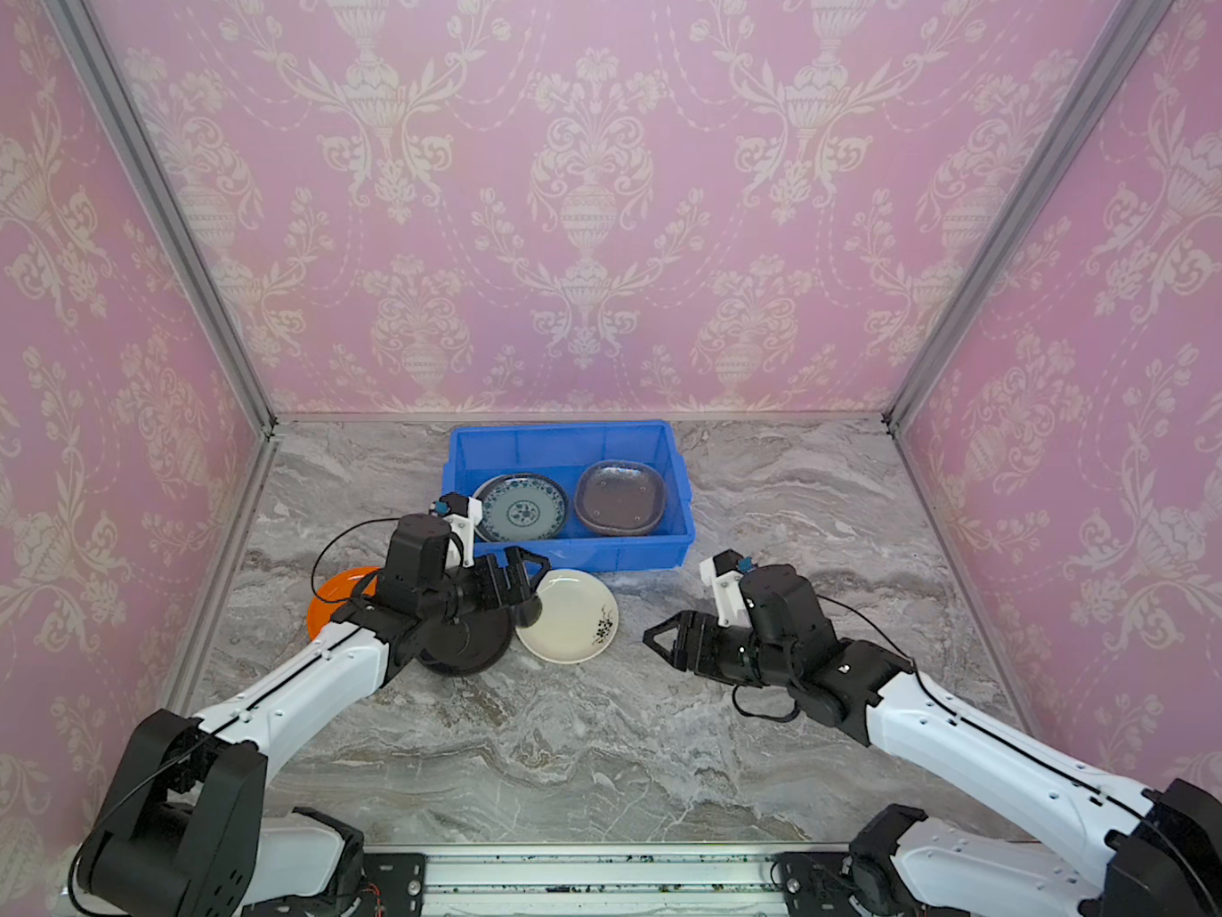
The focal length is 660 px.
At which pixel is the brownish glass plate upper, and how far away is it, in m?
(619, 496), 1.100 m
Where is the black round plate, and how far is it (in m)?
(465, 640), 0.770 m
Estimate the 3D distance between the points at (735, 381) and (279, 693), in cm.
95.5
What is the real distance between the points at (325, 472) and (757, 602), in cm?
79.7
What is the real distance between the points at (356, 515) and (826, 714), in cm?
77.8
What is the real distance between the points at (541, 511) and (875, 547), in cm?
53.6
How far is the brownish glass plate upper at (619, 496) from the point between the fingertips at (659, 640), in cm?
32.8
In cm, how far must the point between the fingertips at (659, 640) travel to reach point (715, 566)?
11.9
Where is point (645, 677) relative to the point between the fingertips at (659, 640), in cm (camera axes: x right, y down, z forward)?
-0.3, 7.4, 9.6
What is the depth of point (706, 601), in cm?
99.6
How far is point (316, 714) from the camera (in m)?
0.544
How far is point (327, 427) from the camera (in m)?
1.232
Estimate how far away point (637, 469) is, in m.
1.112
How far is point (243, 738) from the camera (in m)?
0.458
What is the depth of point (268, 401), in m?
1.252
